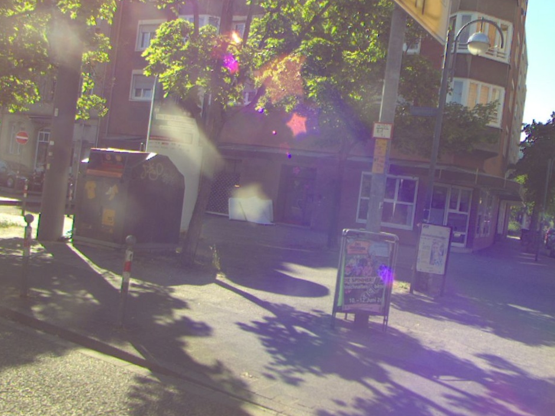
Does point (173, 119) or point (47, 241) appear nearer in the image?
point (47, 241)

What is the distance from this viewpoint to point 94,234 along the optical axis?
35.1 ft

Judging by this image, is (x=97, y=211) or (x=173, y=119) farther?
(x=173, y=119)

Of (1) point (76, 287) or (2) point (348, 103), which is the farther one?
(2) point (348, 103)

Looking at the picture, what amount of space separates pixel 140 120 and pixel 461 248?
18.3 metres

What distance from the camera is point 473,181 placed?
22.9 metres

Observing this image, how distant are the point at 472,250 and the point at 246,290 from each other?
19.3 metres

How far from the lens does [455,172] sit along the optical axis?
23087mm

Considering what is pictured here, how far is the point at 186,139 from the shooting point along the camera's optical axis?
1401cm

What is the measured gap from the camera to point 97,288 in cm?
777

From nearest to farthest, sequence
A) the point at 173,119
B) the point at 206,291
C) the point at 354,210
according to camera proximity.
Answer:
the point at 206,291 < the point at 173,119 < the point at 354,210

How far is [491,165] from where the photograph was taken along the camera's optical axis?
1091 inches

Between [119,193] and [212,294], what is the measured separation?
10.5 ft

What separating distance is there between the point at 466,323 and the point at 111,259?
5871 mm

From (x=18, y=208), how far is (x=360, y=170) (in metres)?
13.9

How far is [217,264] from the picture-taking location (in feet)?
33.2

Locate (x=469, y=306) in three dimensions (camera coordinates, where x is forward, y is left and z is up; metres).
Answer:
(10.06, -3.40, -1.68)

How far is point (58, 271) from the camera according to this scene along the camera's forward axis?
28.2 ft

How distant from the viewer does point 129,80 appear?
33197mm

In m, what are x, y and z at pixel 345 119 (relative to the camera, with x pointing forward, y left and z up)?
(12.84, -1.53, 1.87)

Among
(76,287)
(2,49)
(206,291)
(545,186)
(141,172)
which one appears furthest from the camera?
(545,186)

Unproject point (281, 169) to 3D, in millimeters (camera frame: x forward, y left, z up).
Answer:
(27819, -198, 1778)

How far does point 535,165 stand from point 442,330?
1157 inches
